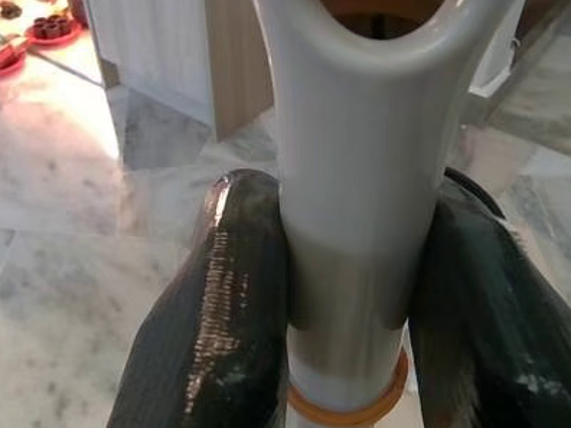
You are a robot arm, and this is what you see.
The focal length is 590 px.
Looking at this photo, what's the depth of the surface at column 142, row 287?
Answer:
103.2 centimetres
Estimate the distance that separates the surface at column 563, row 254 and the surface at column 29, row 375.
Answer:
93.3 centimetres
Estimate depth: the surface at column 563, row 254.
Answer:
108.4 centimetres
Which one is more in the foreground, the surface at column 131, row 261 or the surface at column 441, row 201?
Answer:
The surface at column 441, row 201
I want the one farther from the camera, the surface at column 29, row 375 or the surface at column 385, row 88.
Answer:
The surface at column 29, row 375
